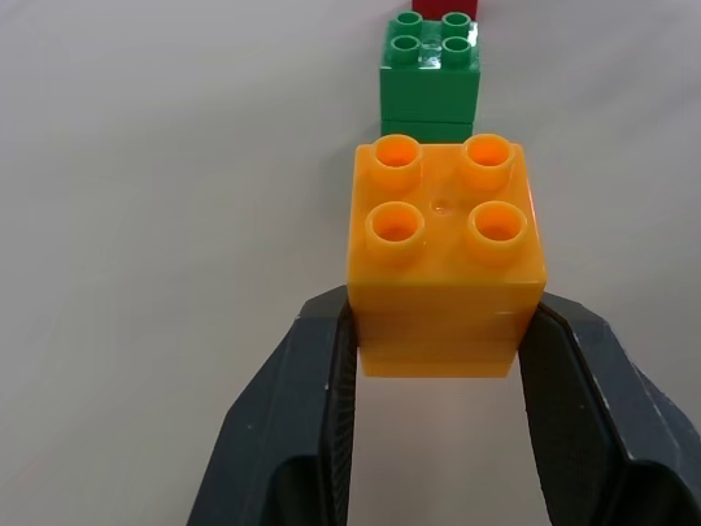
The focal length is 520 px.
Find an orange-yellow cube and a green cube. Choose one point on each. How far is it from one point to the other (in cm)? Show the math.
Orange-yellow cube: pixel (444, 256), depth ~ 8.5 cm
Green cube: pixel (431, 74), depth ~ 17.1 cm
Difference in the image plane ~ 6.4 cm
Depth difference = 17.1 - 8.5 = 8.6 cm
Straight-line distance = sqrt(difference in the image plane**2 + depth difference**2) = sqrt(6.4**2 + 8.6**2) = 10.7 cm
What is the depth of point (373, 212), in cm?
8.5
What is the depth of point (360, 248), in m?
0.087
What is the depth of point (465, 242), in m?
0.086
